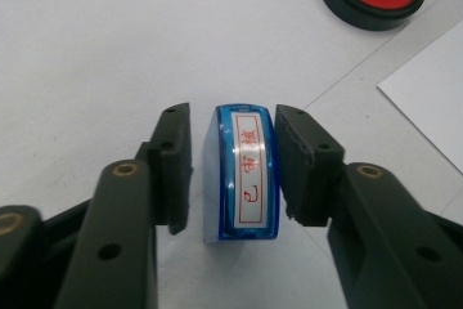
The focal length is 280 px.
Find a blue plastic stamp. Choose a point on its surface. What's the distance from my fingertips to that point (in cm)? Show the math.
Where the fingertips would meet: at (225, 142), depth: about 10.8 cm
Blue plastic stamp: at (241, 183), depth: about 9.4 cm
Ahead = object depth - fingertip depth = 9.4 - 10.8 = -1.4 cm
Right of the fingertips: about 0.5 cm
Down from the fingertips: about 1.4 cm
Total distance = sqrt(ahead^2 + right^2 + down^2) = sqrt((-1.4)^2 + 0.5^2 + 1.4^2) = 2.0 cm
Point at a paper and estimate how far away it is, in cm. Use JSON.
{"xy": [435, 88], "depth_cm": 17.6}
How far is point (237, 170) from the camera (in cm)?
9.4
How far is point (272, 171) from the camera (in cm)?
9.1
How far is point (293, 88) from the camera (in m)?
0.166
